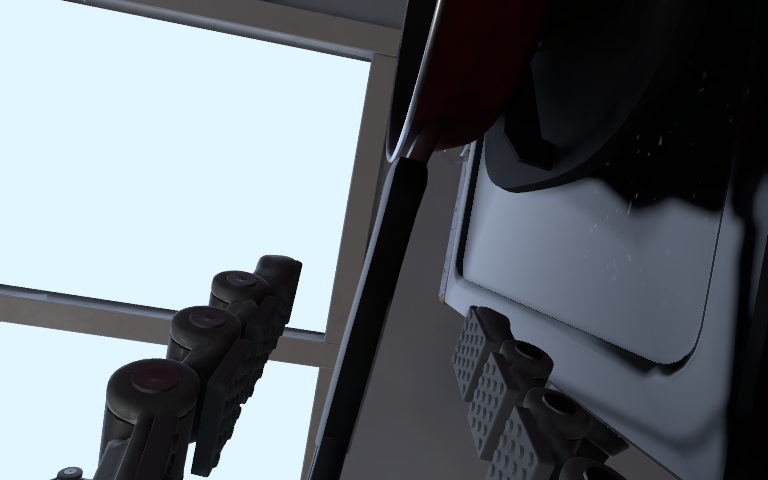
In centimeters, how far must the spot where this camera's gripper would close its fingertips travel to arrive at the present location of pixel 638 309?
8.8

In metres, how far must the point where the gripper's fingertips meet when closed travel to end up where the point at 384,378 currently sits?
0.737

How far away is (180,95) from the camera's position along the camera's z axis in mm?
841

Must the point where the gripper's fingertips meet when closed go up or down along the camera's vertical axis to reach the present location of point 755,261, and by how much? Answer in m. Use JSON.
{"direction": "up", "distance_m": 0.025}

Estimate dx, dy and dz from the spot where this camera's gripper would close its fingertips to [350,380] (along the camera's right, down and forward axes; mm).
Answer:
(-10, 22, 31)

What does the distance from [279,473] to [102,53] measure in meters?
0.804

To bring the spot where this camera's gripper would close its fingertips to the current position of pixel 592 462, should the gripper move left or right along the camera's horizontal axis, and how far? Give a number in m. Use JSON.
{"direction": "right", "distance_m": 0.043}

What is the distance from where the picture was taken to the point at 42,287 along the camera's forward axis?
84.9cm

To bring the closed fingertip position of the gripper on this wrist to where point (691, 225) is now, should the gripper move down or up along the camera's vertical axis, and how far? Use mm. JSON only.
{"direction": "up", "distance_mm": 34}

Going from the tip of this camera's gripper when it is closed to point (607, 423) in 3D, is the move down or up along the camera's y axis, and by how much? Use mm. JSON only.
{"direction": "down", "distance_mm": 31}

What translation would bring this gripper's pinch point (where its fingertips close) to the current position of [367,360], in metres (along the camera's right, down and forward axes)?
(-0.004, 0.015, 0.035)

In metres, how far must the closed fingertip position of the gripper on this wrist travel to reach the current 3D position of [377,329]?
0.039

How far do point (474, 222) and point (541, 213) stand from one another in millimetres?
128

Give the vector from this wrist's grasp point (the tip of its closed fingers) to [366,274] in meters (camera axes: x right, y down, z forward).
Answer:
(-0.005, -0.016, 0.046)

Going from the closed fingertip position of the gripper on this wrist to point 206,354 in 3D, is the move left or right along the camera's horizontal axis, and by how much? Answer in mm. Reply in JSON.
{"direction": "left", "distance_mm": 34}

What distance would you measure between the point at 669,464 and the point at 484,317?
0.201 ft

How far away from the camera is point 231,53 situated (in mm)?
841

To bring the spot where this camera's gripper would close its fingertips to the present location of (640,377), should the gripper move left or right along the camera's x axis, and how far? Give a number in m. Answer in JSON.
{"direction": "right", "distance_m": 0.080}

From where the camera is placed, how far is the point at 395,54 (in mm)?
802

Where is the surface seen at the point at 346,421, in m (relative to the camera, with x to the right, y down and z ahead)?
(-0.013, 0.065, 0.174)
